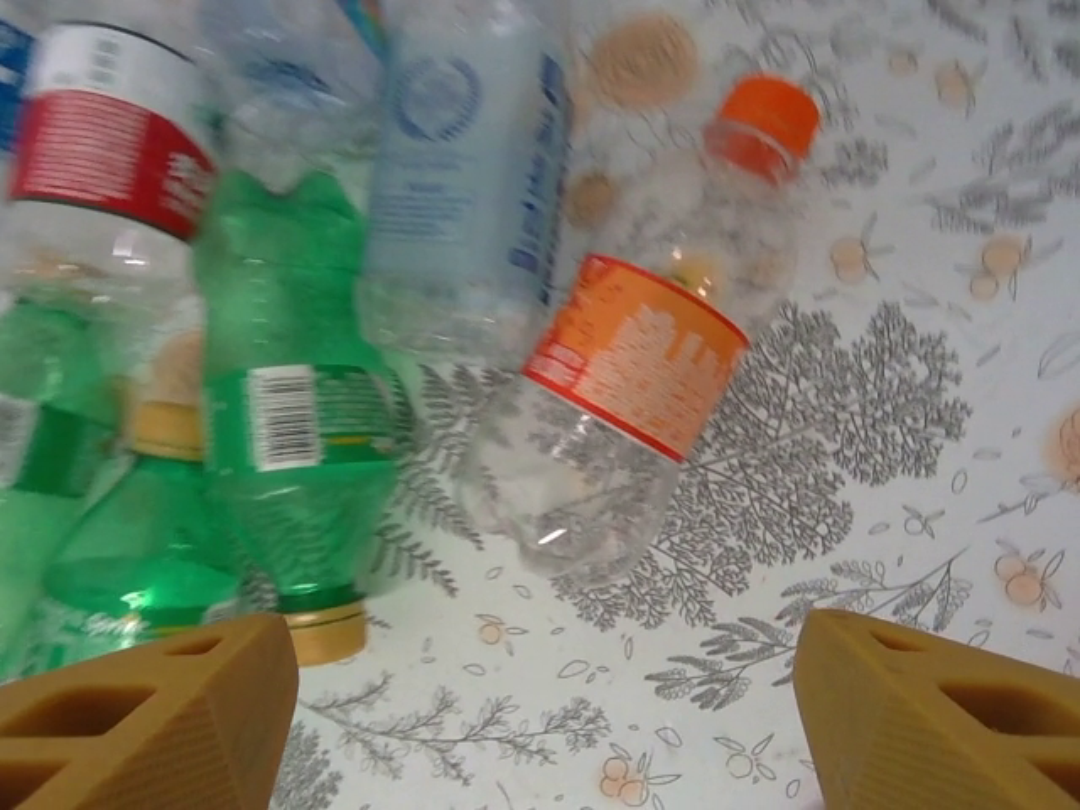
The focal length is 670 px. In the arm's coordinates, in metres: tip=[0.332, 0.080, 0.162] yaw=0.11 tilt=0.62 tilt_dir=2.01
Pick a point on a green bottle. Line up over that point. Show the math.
Green bottle: pixel (301, 464)
Where the gripper would land: (637, 549)
Offset right in the image: about -0.093 m
Offset up in the image: about 0.028 m
Image right, in the arm's axes = (cos(yaw), sin(yaw)) = (cos(0.11), sin(0.11)) = (0.994, 0.110)
Image up, in the arm's axes = (-sin(yaw), cos(yaw)) = (-0.110, 0.994)
Move = offset right * image right + offset up * image up = -0.093 * (0.994, 0.110) + 0.028 * (-0.110, 0.994) = (-0.096, 0.018) m
Target = tip + move = (0.332, 0.080) + (-0.096, 0.018) = (0.236, 0.098) m
Distance to move = sqrt((-0.096)^2 + 0.018^2) = 0.098 m
Lined up before moving (within 0.02 m)? 0.098 >= 0.02, so no
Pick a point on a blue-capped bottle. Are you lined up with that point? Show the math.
Blue-capped bottle: pixel (456, 274)
Where the gripper would land: (637, 549)
Offset right in the image: about -0.046 m
Offset up in the image: about 0.085 m
Image right, in the arm's axes = (cos(yaw), sin(yaw)) = (cos(0.11), sin(0.11)) = (0.994, 0.110)
Image up, in the arm's axes = (-sin(yaw), cos(yaw)) = (-0.110, 0.994)
Move = offset right * image right + offset up * image up = -0.046 * (0.994, 0.110) + 0.085 * (-0.110, 0.994) = (-0.055, 0.079) m
Target = tip + move = (0.332, 0.080) + (-0.055, 0.079) = (0.277, 0.159) m
Distance to move = sqrt((-0.055)^2 + 0.079^2) = 0.096 m
Lined up (within 0.02 m)? 0.096 >= 0.02, so no
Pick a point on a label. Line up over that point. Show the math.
Label: pixel (638, 353)
Where the gripper would land: (637, 549)
Offset right in the image: about 0.007 m
Offset up in the image: about 0.058 m
Image right, in the arm's axes = (cos(yaw), sin(yaw)) = (cos(0.11), sin(0.11)) = (0.994, 0.110)
Image up, in the arm's axes = (-sin(yaw), cos(yaw)) = (-0.110, 0.994)
Move = offset right * image right + offset up * image up = 0.007 * (0.994, 0.110) + 0.058 * (-0.110, 0.994) = (0.001, 0.058) m
Target = tip + move = (0.332, 0.080) + (0.001, 0.058) = (0.333, 0.138) m
Distance to move = sqrt(0.001^2 + 0.058^2) = 0.058 m
Lined up before moving (within 0.02 m)? 0.058 >= 0.02, so no
